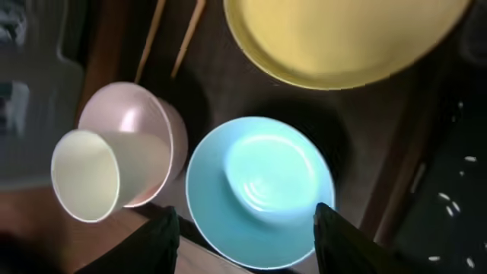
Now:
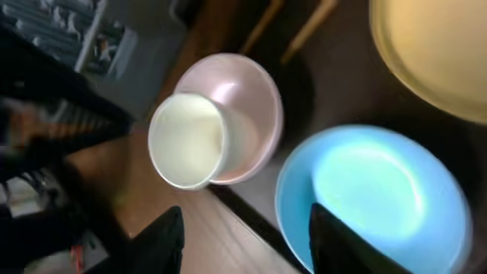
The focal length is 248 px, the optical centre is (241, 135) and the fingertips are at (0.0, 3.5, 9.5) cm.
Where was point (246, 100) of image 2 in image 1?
[150, 122]
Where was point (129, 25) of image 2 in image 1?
[16, 79]
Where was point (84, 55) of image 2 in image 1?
out of view
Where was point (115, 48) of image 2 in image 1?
[8, 104]
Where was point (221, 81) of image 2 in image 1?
[120, 111]
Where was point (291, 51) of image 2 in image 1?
[177, 65]
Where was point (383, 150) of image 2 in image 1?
[272, 134]
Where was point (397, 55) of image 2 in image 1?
[256, 41]
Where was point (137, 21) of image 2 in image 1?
[23, 73]
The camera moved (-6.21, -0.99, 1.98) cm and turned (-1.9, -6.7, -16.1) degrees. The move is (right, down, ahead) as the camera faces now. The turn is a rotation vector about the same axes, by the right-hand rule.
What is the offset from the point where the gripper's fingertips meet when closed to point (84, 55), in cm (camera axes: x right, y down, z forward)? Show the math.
Match in image 1: out of view, so can't triangulate
Depth ~ 23.6 cm
Right of the camera ~ -15.1 cm
Down from the camera ~ -7.8 cm
Offset = (right, down, depth) - fingertips = (-15.1, -7.8, 23.6) - (0.0, 3.5, 9.5) = (-15.1, -11.3, 14.1) cm
Between the fingers? no
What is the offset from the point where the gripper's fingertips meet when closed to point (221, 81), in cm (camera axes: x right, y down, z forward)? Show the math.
Match in image 1: (120, 111)
Lens distortion: small
Without the rotation = (120, 111) rotated by (1.9, 6.7, 16.1) degrees = (165, 77)
Parallax in x = 165 - 221 = -56 px
Pixels from centre = 165 - 241 = -76 px
Depth = (focal length * move right - pixels from centre * move ahead) / parallax = (248 * (-6.21) - (-76) * 1.98) / (-56) = (-1540.08 - (-150.48)) / (-56) = -1389.6 / (-56) = 24.8 cm
Right of the camera = (x - centre x) * depth / focal length = (221 - 241) * 24.8 / 248 = -2.0 cm
Down from the camera = (y - centre y) * depth / focal length = (81 - 135) * 24.8 / 248 = -5.4 cm
Offset = (right, down, depth) - fingertips = (-2.0, -5.4, 24.8) - (0.0, 3.5, 9.5) = (-2.0, -8.9, 15.3) cm
Between the fingers? no
